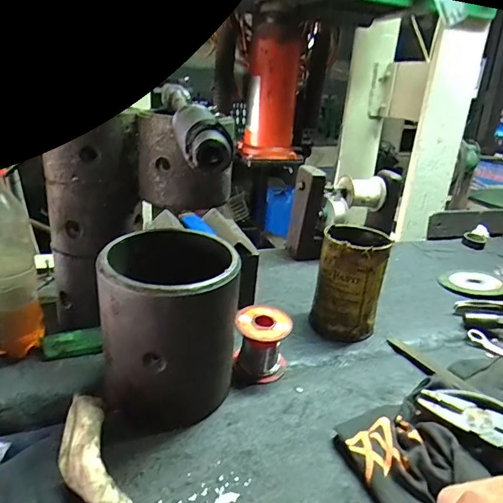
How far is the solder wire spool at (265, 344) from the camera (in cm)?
41.6
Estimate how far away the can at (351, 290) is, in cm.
48.8
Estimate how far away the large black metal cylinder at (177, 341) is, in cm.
36.3
